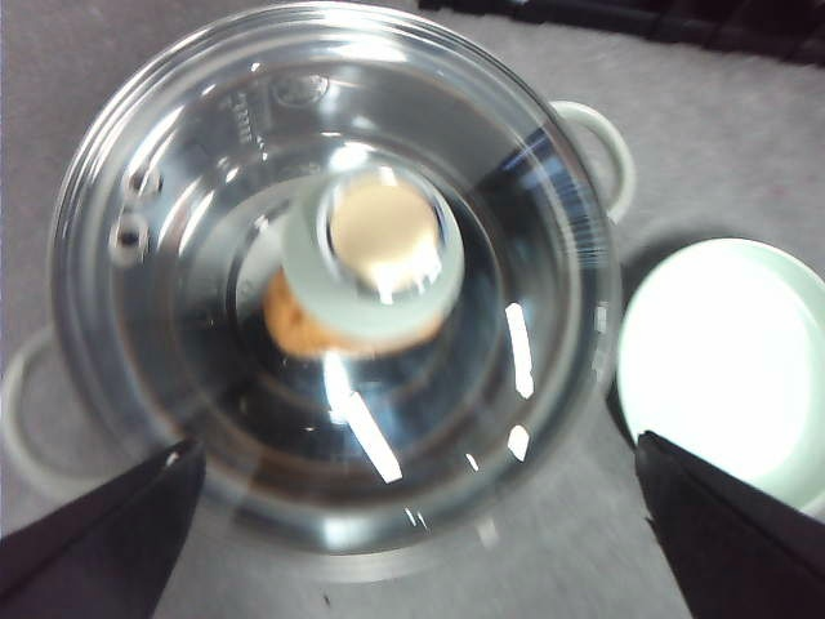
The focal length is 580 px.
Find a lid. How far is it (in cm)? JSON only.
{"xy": [333, 267], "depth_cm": 20.1}
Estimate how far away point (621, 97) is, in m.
0.466
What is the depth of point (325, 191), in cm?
20.5
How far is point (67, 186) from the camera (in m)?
0.236
